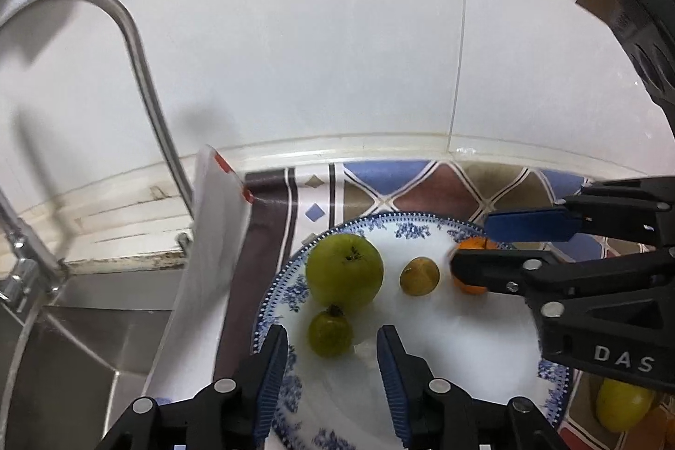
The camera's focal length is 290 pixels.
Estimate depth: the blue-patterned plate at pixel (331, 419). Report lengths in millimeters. 139
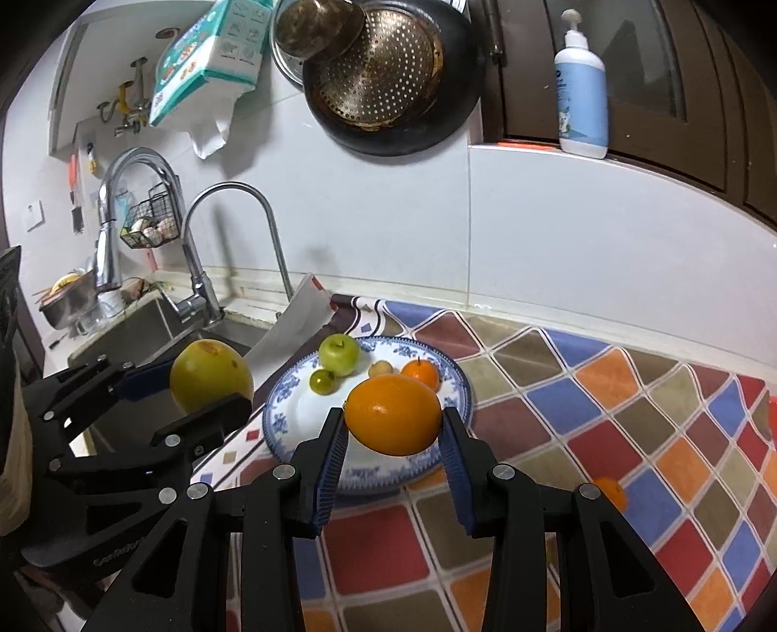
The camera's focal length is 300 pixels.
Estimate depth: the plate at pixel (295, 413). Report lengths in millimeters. 301
